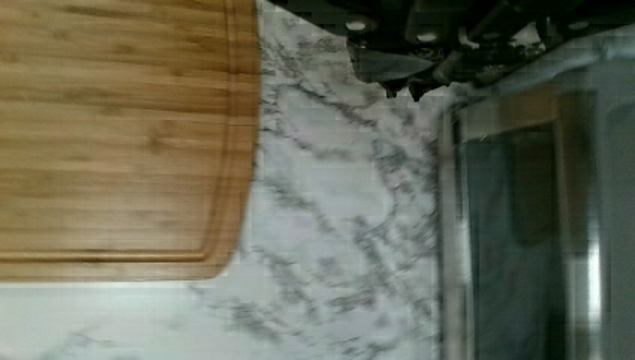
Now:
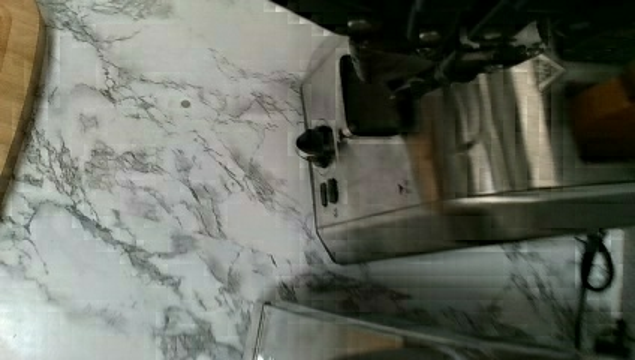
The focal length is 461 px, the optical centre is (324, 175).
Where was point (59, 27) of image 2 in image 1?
out of view
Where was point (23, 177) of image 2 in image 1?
[261, 70]
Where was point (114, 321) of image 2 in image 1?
[344, 154]
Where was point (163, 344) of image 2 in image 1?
[376, 165]
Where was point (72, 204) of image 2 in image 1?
[296, 83]
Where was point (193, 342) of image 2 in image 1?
[395, 160]
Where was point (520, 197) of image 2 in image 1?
out of view
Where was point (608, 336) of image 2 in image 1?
out of view
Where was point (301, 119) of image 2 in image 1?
out of view
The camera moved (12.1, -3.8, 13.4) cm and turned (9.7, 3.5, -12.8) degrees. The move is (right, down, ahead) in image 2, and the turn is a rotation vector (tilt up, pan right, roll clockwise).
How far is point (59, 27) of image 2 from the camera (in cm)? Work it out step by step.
Same point in image 1: out of view, so can't triangulate
Estimated depth ≈ 31.5 cm
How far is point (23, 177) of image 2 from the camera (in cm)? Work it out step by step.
Same point in image 1: (261, 70)
Lens distortion: small
With the camera's turn undone = (261, 70) rotated by (-9.7, -3.5, 12.8) degrees = (250, 134)
Shift in x = 250 - 23 = 227 px
Pixels from centre = 250 - 324 = -74 px
Depth = (focal length × move right - pixels from centre × move ahead) / shift = (461 × 12.1 - (-74) × 13.4) / 227 = (5578.1 - (-991.6)) / 227 = 6569.7 / 227 = 28.9 cm
